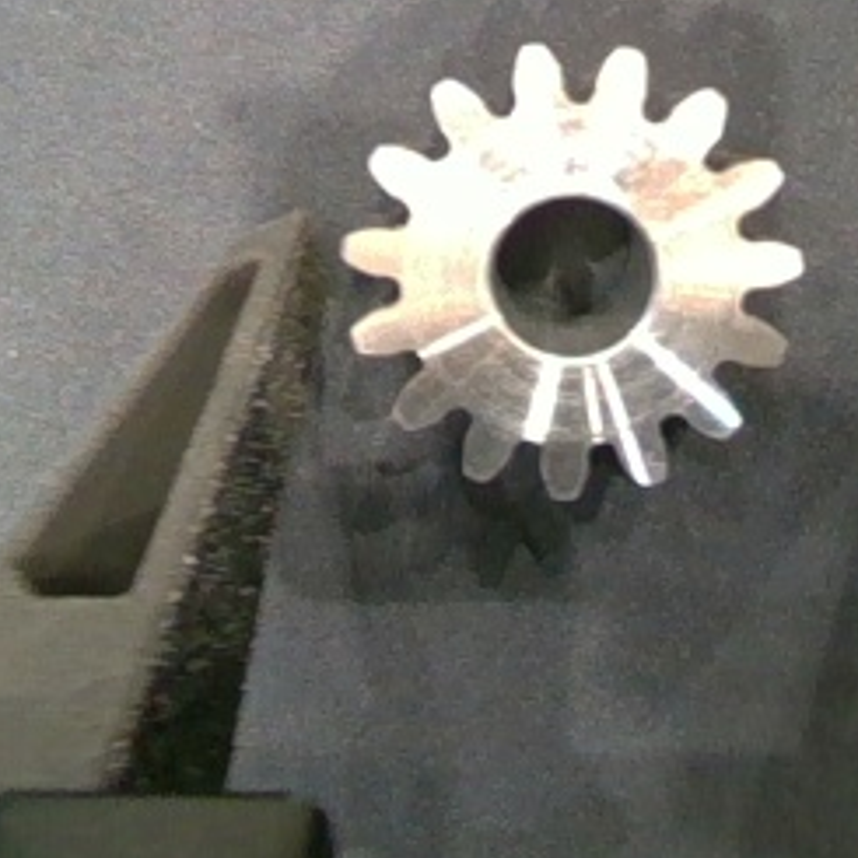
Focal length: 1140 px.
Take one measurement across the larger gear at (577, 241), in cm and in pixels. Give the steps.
Physical size ≈ 3.6 cm
Edge pixels: (529, 444), (623, 49)
Size in the image = √((623 − 529)² + (444 − 49)²) = 406 px
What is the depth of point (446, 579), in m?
0.14
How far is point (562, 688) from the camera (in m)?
0.14
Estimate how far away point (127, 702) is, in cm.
6.9
